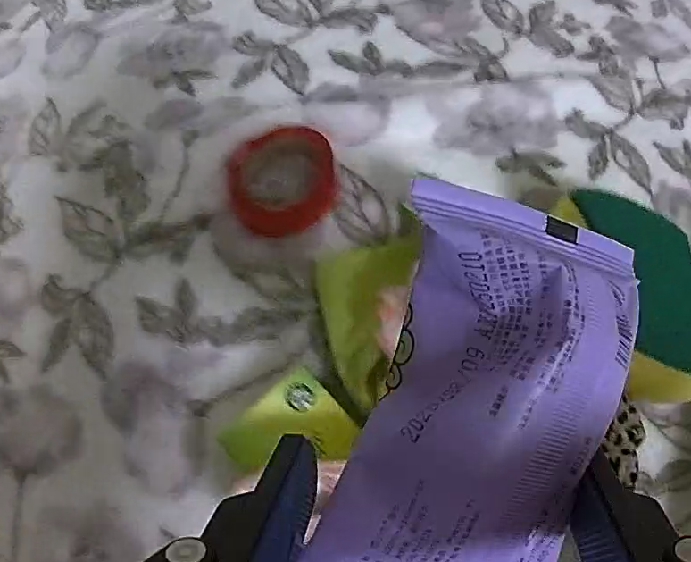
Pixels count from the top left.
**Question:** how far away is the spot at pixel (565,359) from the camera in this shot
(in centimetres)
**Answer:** 9.4 centimetres.

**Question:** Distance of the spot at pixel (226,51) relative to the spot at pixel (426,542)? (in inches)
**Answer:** 12.2 inches.

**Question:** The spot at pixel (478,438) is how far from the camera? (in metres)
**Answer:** 0.094 metres.

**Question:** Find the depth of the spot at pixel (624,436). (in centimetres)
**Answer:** 18.6 centimetres.

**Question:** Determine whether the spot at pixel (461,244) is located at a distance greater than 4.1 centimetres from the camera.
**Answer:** Yes.

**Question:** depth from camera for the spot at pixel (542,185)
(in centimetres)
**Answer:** 27.9 centimetres.

